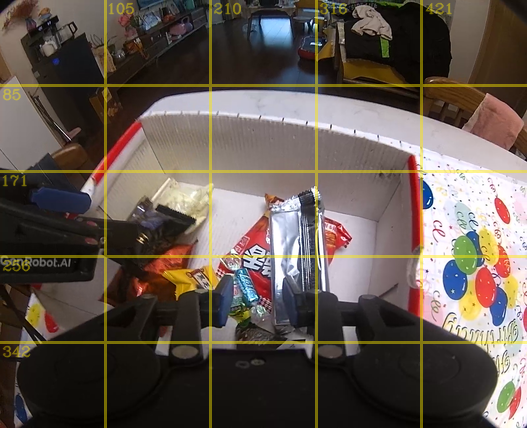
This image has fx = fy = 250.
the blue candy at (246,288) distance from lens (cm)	21.3
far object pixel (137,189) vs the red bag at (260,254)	pixel (137,189)
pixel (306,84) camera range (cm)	176.0
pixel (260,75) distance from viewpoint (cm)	191.0
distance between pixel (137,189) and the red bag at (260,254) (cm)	16.4
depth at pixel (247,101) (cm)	40.8
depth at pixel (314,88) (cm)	171.2
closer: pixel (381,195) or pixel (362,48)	pixel (381,195)
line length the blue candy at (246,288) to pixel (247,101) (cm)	34.2
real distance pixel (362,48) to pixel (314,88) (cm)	54.5
